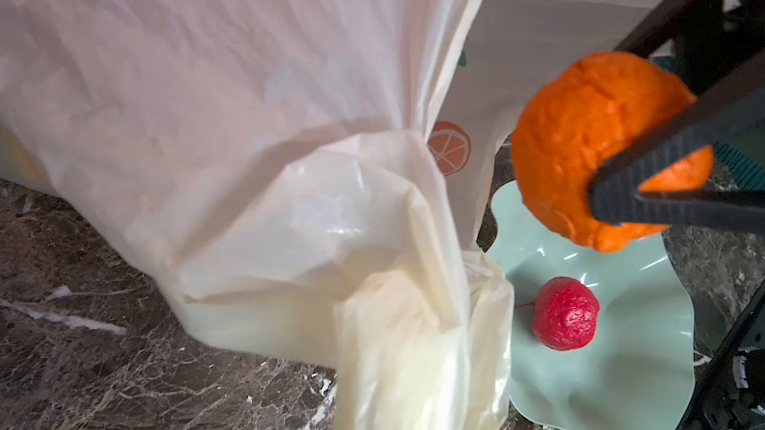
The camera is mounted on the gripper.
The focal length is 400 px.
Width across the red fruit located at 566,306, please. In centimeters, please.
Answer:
4.7 centimeters
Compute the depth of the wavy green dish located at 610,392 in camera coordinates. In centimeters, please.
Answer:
34.7 centimeters
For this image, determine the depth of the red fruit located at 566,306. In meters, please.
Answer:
0.312 meters
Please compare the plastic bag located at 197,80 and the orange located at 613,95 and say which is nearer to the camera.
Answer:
the plastic bag
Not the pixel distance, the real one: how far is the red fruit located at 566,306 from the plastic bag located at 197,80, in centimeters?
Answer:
29.0 centimeters
